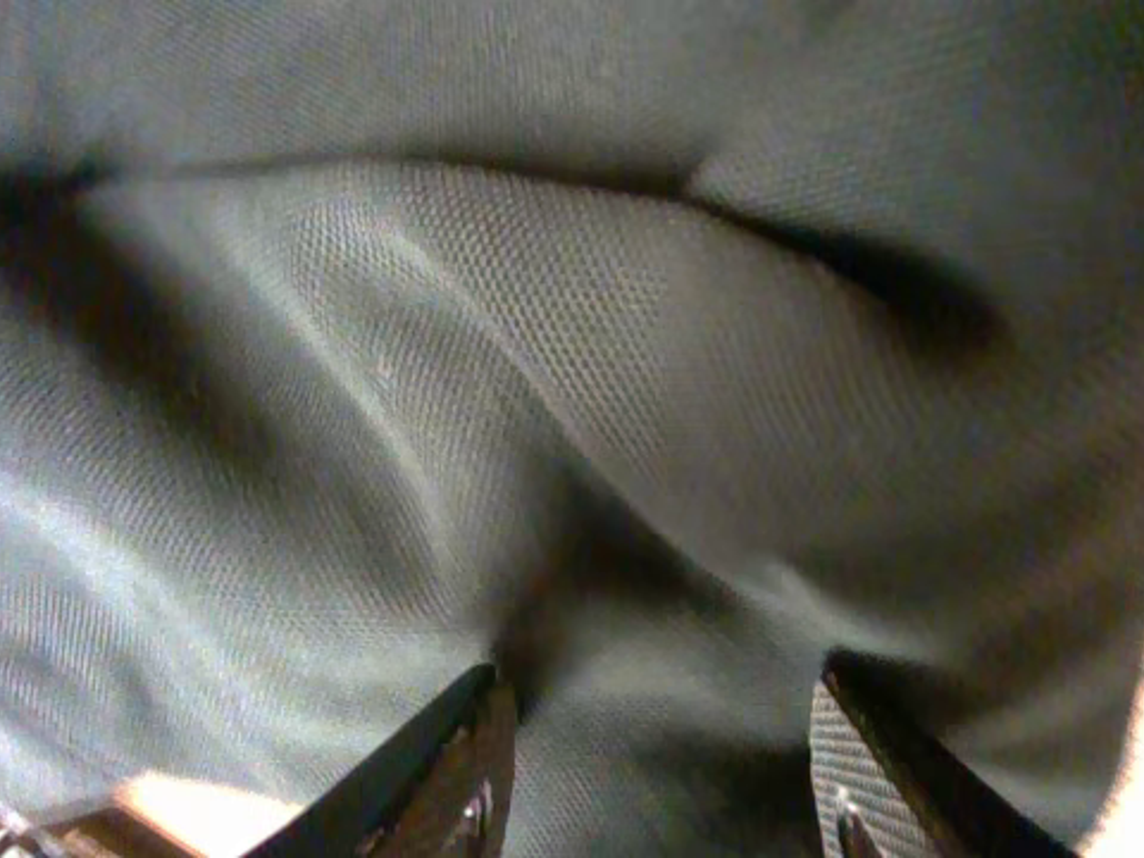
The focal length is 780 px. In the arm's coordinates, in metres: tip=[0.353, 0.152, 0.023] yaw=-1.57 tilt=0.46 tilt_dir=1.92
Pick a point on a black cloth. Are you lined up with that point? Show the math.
Black cloth: pixel (597, 342)
Spot straight below the gripper: (678, 674)
Gap right in the image ≈ -0.011 m
Gap up in the image ≈ 0.044 m
Image right, in the arm's axes = (cos(yaw), sin(yaw)) = (cos(-1.57), sin(-1.57)) = (0.001, -1.000)
Image up, in the arm's axes = (-sin(yaw), cos(yaw)) = (1.000, 0.001)
Move = gap right × image right + gap up × image up = -0.011 × (0.001, -1.000) + 0.044 × (1.000, 0.001) = (0.044, 0.011) m
Target = tip + move = (0.353, 0.152) + (0.044, 0.011) = (0.397, 0.163) m
Distance to move = √(0.044² + 0.011²) = 0.045 m
Lined up (within 0.02 m)? 0.045 ≥ 0.02, so no
